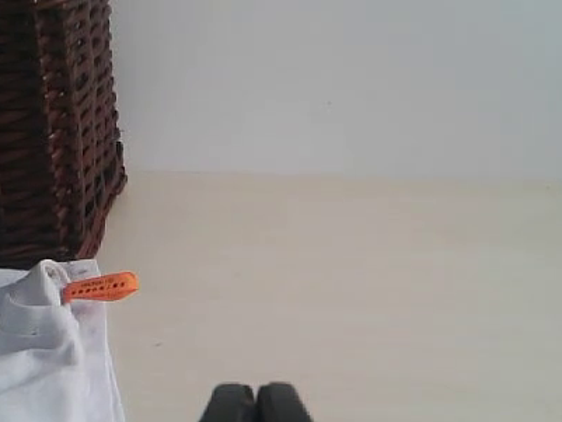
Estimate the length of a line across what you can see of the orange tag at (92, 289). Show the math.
True size ~ 5.1 cm
Edge pixels: (61, 294), (137, 283)
Apparent size = sqrt((137 - 61)**2 + (294 - 283)**2) = 77 px
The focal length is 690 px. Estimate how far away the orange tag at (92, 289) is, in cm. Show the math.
Distance from the camera = focal length * true size / apparent size = 690 * 5.1 / 77 = 45.7 cm
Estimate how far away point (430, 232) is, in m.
0.624
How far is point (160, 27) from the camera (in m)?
0.643
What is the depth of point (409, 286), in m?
0.536
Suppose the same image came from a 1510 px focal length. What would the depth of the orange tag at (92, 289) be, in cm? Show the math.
Distance from the camera = focal length * true size / apparent size = 1510 * 5.1 / 77 = 100.0 cm
